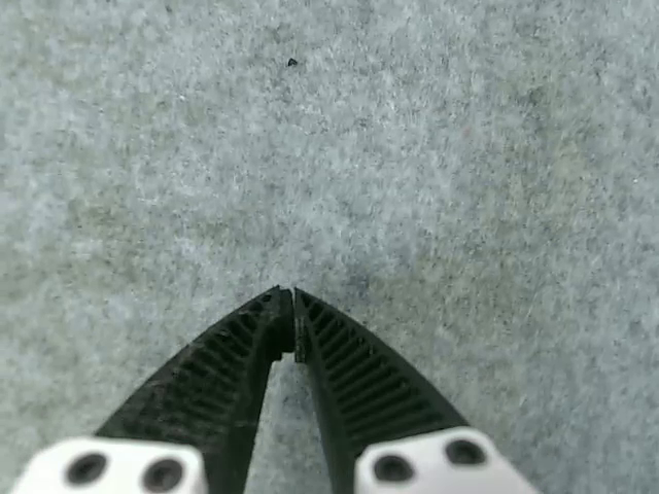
Query: Does the point at (429, 377) or the point at (214, 348) sit farther from the camera?
Result: The point at (429, 377).
Query: How far back from the lens is the point at (90, 21)?
Result: Approximately 14.0 centimetres.
Query: Depth to the point at (568, 438), please.
Result: Approximately 14.8 centimetres.
Query: Is the point at (65, 410) more than 7 centimetres from where the picture was taken?
Result: Yes.
